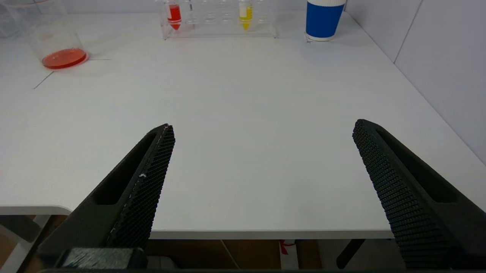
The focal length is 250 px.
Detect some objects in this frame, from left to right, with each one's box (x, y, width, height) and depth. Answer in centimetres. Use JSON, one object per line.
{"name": "clear plastic cup", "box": [0, 0, 88, 69], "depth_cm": 39.0}
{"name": "clear test tube rack", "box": [158, 0, 120, 39], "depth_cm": 58.4}
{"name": "blue paper cup", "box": [306, 0, 40, 41], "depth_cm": 45.8}

